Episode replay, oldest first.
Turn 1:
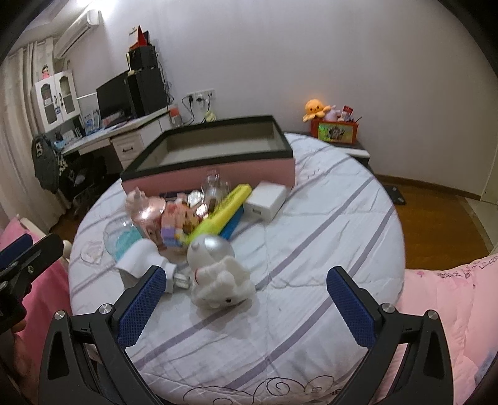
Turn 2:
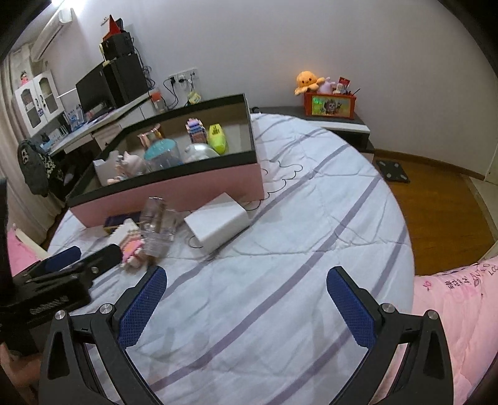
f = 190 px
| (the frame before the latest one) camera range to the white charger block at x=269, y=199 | 23.3 cm. |
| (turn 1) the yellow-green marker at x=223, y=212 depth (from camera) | 21.4 cm. |
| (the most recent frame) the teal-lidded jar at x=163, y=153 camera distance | 23.6 cm. |
